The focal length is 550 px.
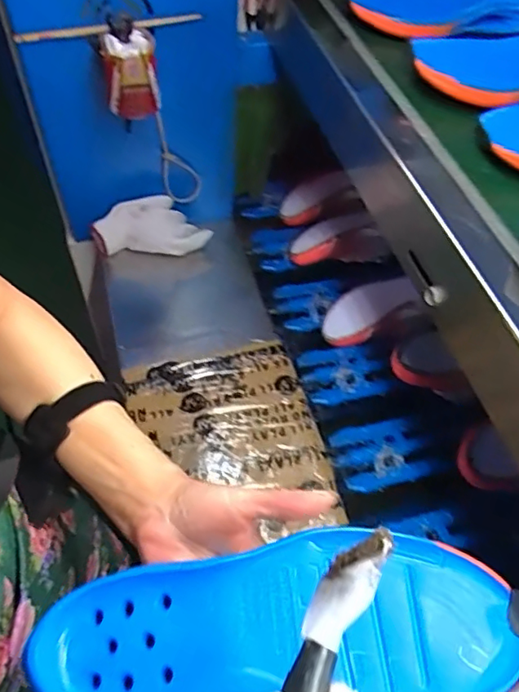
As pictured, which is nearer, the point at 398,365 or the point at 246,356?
the point at 398,365

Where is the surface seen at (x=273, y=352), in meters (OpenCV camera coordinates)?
(0.021, 0.009, 0.807)

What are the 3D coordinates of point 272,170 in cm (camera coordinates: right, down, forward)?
(2.4, -31.6, 98.3)

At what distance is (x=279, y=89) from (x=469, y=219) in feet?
1.682

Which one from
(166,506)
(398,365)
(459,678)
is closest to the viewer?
(459,678)

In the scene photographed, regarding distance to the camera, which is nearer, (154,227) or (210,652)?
(210,652)

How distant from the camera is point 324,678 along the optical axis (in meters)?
0.219

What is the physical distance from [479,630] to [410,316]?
57.1 cm

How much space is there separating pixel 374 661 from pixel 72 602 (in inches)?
6.72

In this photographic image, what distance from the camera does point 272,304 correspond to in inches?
35.56

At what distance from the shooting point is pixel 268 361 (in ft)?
2.610

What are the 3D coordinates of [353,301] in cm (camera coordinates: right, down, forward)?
(14.8, -7.0, 86.0)

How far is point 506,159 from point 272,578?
392 millimetres

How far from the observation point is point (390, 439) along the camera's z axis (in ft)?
2.504

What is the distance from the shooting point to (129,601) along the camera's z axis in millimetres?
320

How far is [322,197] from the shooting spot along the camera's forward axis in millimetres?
996

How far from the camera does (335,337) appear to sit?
2.823 ft

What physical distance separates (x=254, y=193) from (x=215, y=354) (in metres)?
0.360

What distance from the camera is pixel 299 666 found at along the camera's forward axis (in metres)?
0.221

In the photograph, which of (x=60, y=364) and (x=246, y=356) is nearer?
(x=60, y=364)

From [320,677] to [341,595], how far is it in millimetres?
33

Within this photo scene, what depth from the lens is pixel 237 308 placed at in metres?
1.008

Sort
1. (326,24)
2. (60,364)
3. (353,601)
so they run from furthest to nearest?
(326,24), (60,364), (353,601)
